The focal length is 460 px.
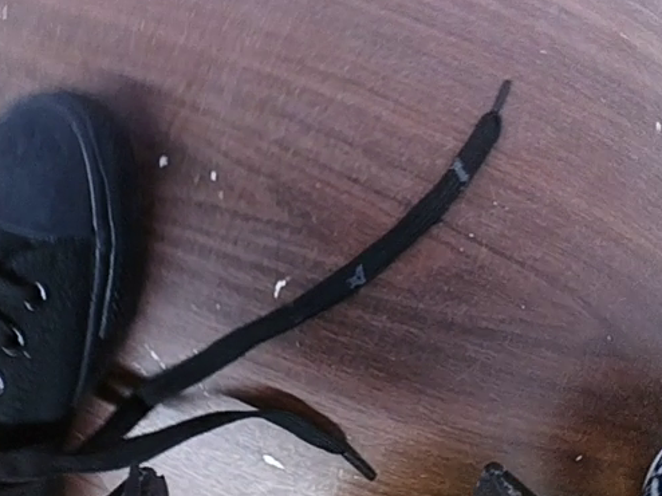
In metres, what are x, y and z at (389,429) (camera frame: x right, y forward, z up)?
(0.023, 0.165, -0.070)

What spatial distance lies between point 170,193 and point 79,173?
0.143ft

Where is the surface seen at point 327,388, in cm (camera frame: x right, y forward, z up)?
(-0.1, 16.5, -5.2)

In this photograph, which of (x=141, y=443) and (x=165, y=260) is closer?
(x=141, y=443)

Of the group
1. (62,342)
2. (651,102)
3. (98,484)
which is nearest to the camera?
(62,342)

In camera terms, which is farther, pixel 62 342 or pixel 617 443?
pixel 617 443

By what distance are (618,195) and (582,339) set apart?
0.067m

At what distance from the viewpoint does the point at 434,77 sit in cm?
17.5

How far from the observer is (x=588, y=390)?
0.170 metres

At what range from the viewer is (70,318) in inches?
5.00

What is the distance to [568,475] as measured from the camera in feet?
0.550

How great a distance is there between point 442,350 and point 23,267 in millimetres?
150

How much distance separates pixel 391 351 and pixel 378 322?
1.2 centimetres

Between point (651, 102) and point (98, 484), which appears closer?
point (98, 484)

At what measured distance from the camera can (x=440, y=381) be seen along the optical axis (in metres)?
0.167

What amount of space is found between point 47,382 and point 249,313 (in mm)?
77

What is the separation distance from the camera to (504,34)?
17.8 cm

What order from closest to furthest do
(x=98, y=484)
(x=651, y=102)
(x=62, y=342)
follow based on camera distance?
(x=62, y=342)
(x=98, y=484)
(x=651, y=102)

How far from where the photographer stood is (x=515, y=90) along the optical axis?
17.6 centimetres

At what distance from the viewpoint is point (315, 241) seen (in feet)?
0.552

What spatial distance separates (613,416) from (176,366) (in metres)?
0.191

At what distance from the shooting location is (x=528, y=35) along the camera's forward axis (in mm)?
179

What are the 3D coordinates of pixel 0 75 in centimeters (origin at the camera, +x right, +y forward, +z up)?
(-15.6, 16.5, 8.3)
